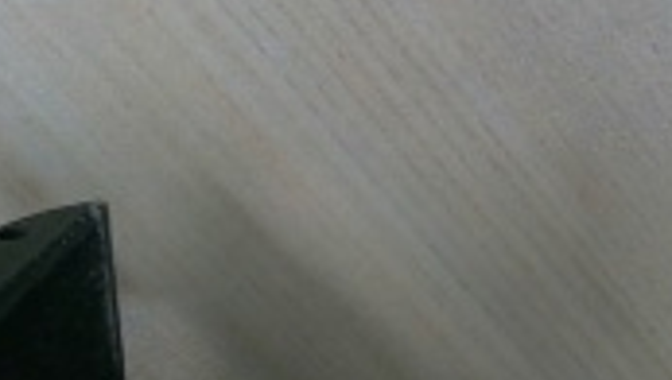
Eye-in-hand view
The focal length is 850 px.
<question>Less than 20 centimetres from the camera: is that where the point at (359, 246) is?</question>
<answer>Yes.</answer>
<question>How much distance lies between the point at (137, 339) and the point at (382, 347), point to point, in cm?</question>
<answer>3.4 centimetres.</answer>
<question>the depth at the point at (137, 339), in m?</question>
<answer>0.120 metres.</answer>
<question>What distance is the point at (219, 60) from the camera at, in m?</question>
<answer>0.113 metres.</answer>
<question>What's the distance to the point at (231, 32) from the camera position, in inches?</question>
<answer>4.4 inches.</answer>
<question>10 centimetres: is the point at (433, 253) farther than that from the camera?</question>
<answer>Yes.</answer>
